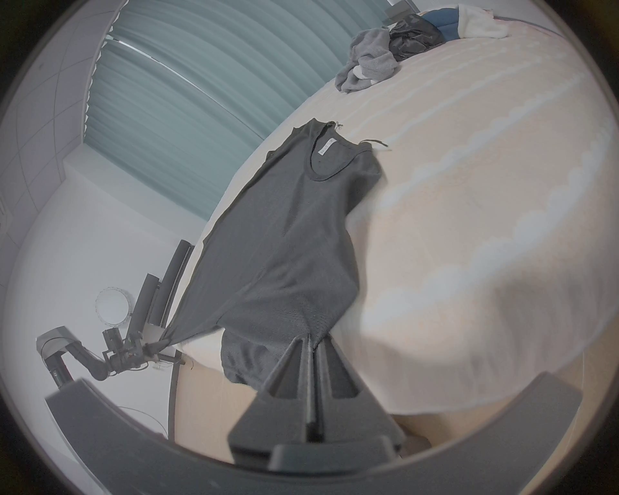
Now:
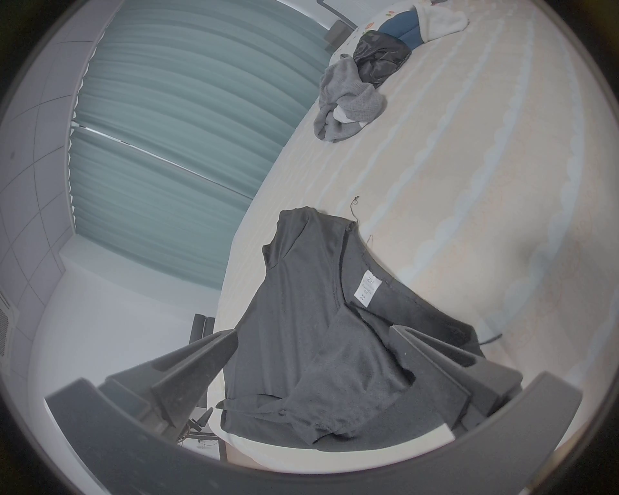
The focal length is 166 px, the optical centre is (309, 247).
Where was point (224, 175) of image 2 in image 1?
[243, 109]
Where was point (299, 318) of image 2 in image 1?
[265, 208]
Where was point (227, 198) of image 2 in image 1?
[240, 133]
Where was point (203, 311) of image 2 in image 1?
[189, 239]
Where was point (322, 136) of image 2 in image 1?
[340, 87]
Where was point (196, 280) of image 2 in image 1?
[189, 208]
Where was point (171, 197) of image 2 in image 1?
[186, 119]
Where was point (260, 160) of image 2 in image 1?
[283, 104]
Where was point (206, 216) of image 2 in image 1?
[215, 145]
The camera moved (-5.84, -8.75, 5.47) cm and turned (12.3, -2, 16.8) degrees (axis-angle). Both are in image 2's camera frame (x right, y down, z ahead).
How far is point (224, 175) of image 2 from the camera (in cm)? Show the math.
Same point in image 1: (243, 109)
Lens distortion: too large to triangulate
Estimated depth ≈ 137.3 cm
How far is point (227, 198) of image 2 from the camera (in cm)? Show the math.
Same point in image 1: (240, 133)
Lens distortion: too large to triangulate
Estimated depth ≈ 152.6 cm
